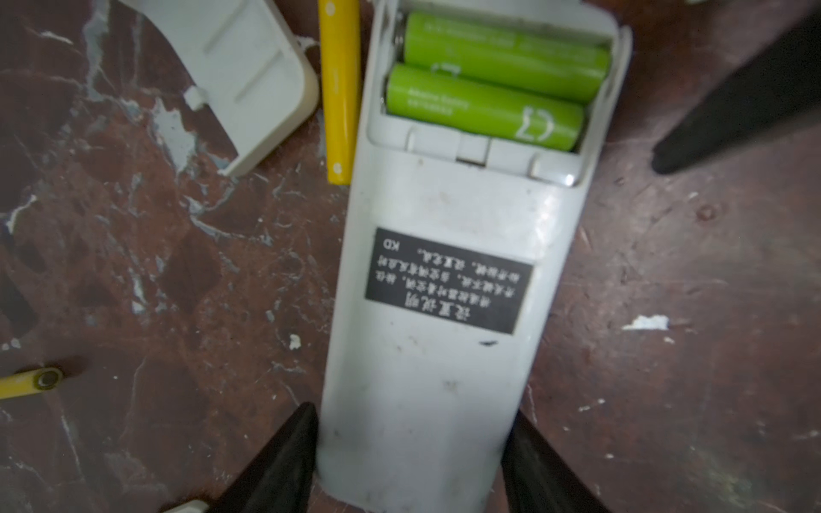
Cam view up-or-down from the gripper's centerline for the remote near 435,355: Up
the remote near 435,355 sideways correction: Right 0.7 cm
